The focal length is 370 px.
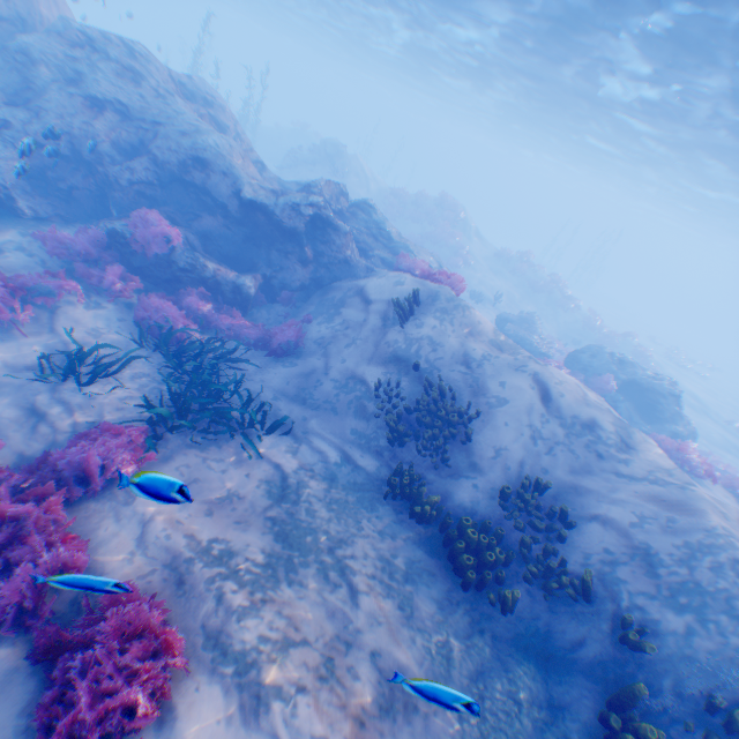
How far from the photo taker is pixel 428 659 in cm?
495

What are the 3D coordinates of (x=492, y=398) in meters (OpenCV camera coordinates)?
(3.02, 0.72, 9.09)

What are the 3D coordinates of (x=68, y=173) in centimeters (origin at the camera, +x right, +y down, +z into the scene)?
(-886, -576, 1088)

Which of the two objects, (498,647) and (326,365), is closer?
(498,647)

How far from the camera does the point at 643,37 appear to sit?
13688 mm

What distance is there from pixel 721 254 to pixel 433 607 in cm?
9240

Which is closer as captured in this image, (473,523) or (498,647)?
(498,647)

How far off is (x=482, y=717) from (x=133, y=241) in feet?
39.7

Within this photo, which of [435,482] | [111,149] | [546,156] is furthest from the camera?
[546,156]

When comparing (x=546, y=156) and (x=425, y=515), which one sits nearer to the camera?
(x=425, y=515)

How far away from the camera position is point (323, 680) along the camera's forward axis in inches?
169

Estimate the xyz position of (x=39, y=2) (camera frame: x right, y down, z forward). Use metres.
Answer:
(-11.35, -12.63, 12.73)

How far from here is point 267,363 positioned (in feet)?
34.7

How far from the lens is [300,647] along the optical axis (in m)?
4.54

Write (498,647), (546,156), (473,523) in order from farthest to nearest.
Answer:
(546,156), (473,523), (498,647)

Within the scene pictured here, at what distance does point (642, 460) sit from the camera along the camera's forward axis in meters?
7.87

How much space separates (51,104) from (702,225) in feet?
210

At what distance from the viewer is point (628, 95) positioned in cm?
1919

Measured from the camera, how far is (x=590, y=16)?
45.8 feet

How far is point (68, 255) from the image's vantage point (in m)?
9.26

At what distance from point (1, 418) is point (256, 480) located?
448cm

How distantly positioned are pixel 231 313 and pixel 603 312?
147 feet

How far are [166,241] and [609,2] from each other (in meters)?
16.7
